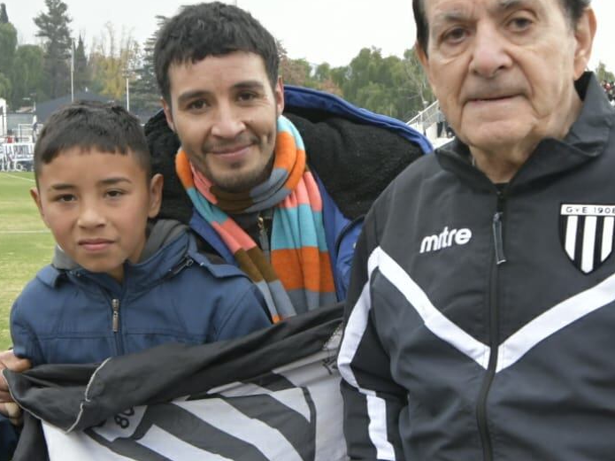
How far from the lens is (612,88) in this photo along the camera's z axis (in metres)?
33.2

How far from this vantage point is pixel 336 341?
2109mm

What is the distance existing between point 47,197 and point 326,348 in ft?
2.37

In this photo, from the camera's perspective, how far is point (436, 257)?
1680 mm

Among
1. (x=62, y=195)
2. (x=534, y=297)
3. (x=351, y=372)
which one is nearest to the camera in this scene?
(x=534, y=297)

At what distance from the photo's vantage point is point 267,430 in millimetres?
1976

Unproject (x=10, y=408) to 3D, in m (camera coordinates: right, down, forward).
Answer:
(-0.71, 0.42, 2.25)

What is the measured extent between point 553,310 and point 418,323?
0.82ft

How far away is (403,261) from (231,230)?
681mm

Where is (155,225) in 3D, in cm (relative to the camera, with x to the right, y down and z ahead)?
(-36, -1, 229)

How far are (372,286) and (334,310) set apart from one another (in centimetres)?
33

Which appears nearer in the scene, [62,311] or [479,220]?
[479,220]

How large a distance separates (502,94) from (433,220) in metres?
0.26

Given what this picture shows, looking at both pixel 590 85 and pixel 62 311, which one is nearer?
pixel 590 85

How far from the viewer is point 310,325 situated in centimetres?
211

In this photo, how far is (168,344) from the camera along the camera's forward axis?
6.62 ft

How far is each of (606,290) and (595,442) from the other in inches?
9.3

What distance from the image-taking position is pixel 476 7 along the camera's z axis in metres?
1.59

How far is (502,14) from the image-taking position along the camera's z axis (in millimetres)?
1580

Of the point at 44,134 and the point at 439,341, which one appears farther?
the point at 44,134

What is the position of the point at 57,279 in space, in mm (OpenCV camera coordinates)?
(-571, 112, 2199)

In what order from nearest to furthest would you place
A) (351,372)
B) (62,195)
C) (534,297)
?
(534,297) < (351,372) < (62,195)

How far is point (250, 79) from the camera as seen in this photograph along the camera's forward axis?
2291 mm
